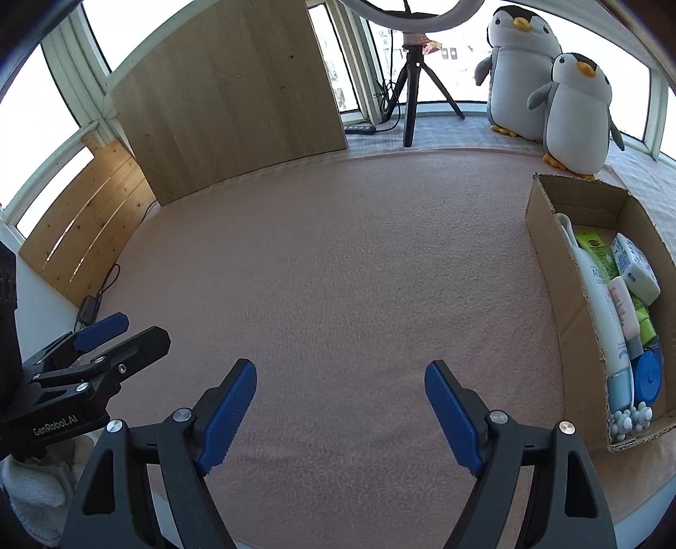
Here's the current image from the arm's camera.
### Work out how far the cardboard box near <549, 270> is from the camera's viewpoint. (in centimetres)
18.4 centimetres

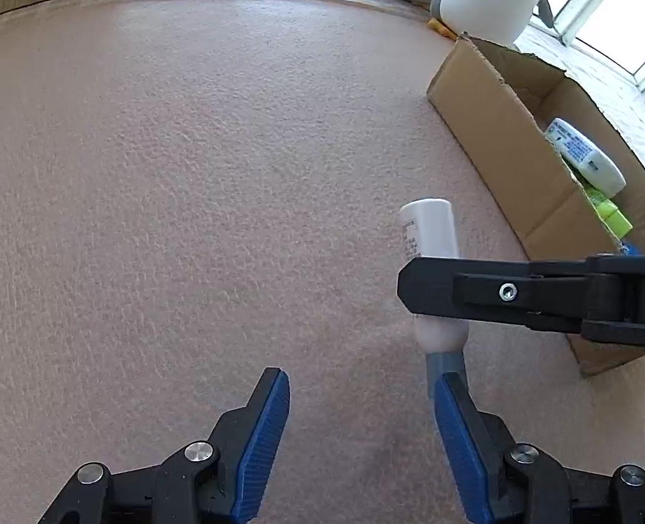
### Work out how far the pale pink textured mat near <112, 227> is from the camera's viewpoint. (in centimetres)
15.9 centimetres

